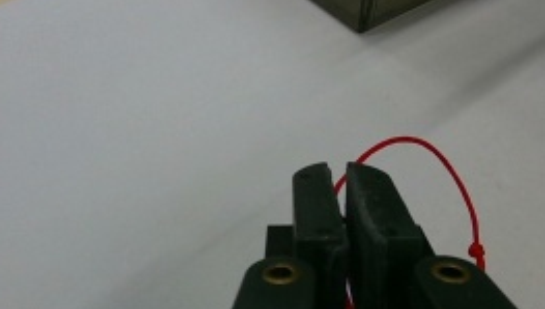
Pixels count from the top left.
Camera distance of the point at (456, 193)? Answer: 0.217 m
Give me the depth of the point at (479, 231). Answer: 0.203 m
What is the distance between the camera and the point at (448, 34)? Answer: 0.300 m
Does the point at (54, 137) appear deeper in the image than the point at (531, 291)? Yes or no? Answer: Yes
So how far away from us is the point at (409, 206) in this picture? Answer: 0.213 m
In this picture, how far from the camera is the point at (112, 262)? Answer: 0.197 m
